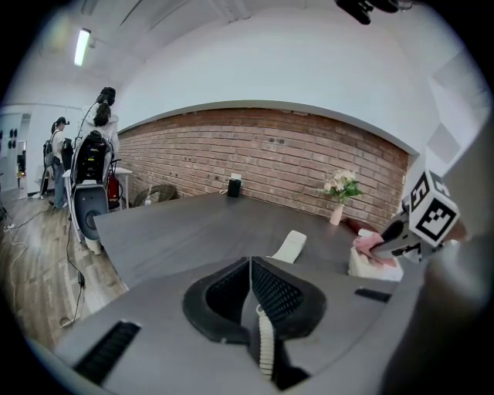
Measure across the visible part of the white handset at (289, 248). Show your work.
True span ~ 4.8 cm
Edge pixels: (283, 243), (298, 256)
Span in pixels = sqrt((298 - 283)**2 + (256 - 243)**2) = 20 px
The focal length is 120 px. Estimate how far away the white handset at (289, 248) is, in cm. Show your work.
Distance from the camera = focal length * true span / span in pixels = 120 * 4.8 / 20 = 28.8 cm
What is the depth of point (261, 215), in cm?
54.2
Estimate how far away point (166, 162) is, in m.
1.13
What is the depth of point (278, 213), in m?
0.63
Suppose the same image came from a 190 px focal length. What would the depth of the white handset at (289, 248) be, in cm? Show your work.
Distance from the camera = focal length * true span / span in pixels = 190 * 4.8 / 20 = 45.6 cm
